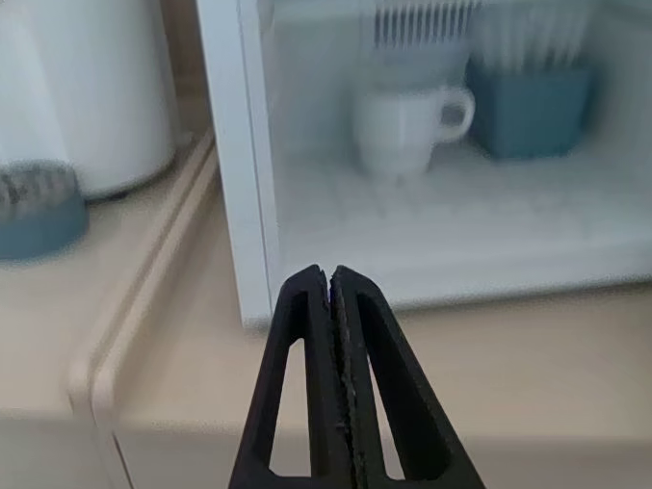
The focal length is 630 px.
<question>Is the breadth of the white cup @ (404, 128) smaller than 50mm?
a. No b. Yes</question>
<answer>a</answer>
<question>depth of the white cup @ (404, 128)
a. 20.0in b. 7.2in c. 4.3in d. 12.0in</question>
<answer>a</answer>
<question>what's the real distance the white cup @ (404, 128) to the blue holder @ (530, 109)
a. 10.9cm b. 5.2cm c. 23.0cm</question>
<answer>a</answer>
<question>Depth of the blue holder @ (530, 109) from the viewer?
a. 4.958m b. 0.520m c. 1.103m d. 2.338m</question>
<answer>b</answer>
